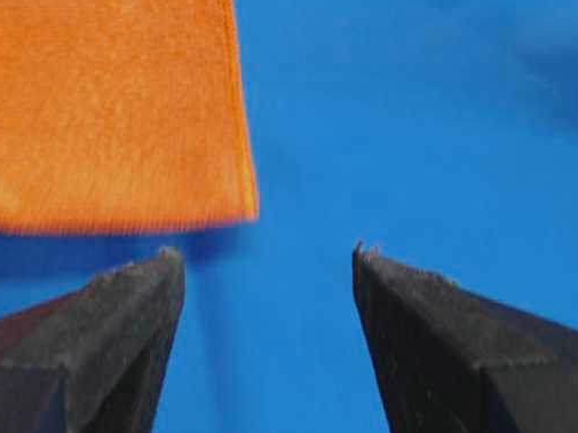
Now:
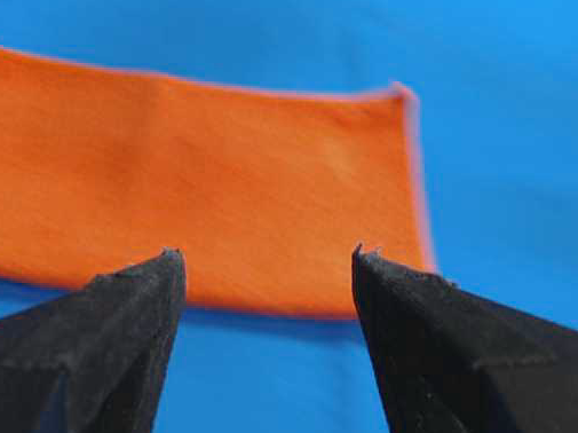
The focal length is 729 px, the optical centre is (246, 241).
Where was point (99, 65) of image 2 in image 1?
out of view
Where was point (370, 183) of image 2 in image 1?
[174, 13]
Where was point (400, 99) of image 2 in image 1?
out of view
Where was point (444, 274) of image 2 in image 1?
[286, 142]
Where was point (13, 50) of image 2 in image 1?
out of view
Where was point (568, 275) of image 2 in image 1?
[459, 113]
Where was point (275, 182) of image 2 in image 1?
[28, 36]
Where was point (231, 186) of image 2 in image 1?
out of view
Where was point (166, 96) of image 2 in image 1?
out of view
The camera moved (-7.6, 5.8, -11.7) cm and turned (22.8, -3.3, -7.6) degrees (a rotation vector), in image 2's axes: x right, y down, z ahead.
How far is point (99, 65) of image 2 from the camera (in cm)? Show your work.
Match in image 1: out of view, so can't triangulate
Depth by eye ≈ 43.5 cm
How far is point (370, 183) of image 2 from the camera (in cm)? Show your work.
Match in image 1: (174, 13)
Lens distortion: small
With the camera's turn undone = (174, 13) rotated by (-22.8, 3.3, 7.6) degrees = (229, 305)
Disparity in x = 229 − 370 = -141 px
Pixels from centre = 229 − 246 = -17 px
Depth = (focal length × move right − pixels from centre × move ahead) ÷ disparity = (729 × (-7.6) − (-17) × (-11.7)) ÷ (-141) = (-5540.4 − 198.9) ÷ (-141) = -5739.3 ÷ (-141) = 40.7 cm
